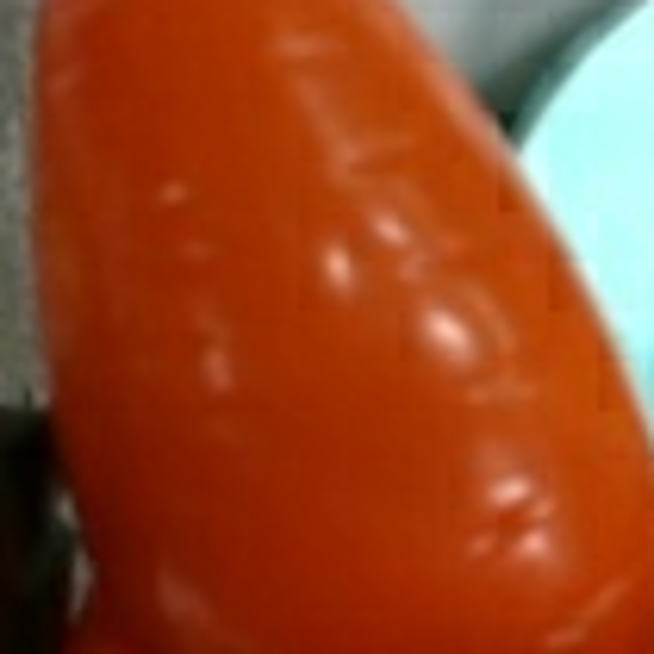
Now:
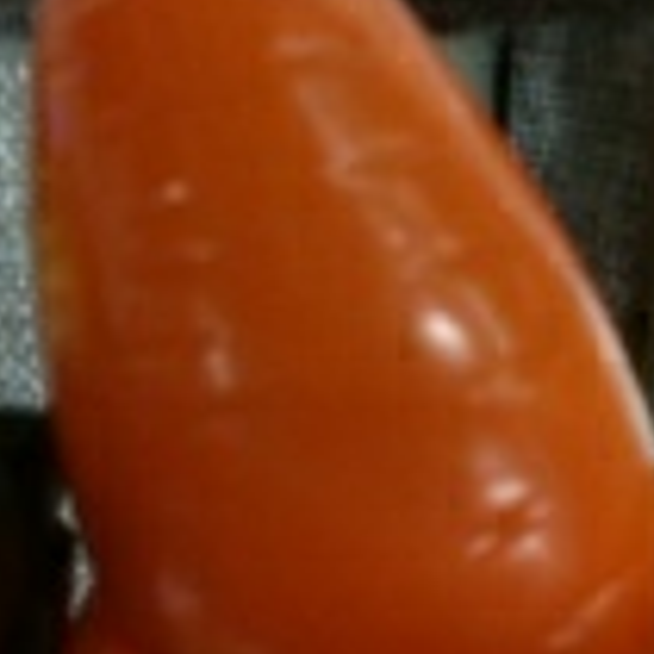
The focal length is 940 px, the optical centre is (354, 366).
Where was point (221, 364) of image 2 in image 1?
moved
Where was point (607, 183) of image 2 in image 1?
hidden
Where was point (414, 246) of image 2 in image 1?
moved
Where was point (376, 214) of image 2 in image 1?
moved
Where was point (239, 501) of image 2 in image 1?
moved
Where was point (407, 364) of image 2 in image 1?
moved
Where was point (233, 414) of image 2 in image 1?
moved
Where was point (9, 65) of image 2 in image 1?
out of view
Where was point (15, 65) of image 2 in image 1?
out of view
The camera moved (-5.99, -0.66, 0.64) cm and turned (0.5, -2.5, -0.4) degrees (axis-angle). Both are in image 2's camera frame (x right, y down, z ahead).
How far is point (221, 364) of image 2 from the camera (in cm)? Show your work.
Match in image 1: it moved, so can't triangulate
Depth ≈ 5.5 cm
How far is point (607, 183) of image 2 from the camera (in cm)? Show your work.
Match in image 1: hidden, so can't triangulate
Depth ≈ 27.0 cm
